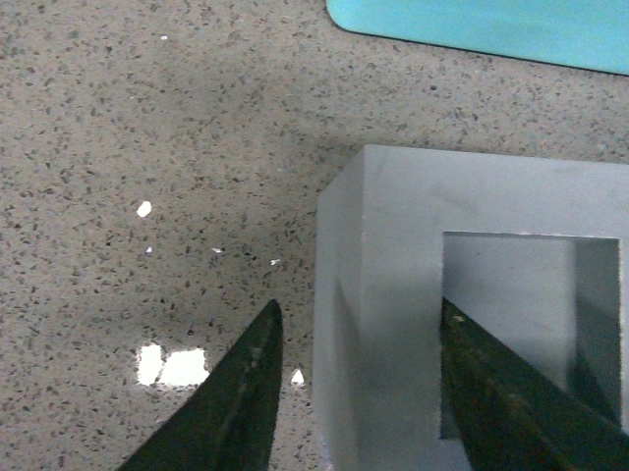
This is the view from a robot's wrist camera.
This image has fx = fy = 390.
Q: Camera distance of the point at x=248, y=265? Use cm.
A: 16.5
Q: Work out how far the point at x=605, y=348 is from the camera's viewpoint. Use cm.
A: 10.5
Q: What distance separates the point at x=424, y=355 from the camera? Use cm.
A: 9.1
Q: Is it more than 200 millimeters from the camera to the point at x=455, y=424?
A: No
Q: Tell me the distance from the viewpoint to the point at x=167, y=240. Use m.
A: 0.161
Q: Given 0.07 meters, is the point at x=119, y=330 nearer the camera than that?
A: No
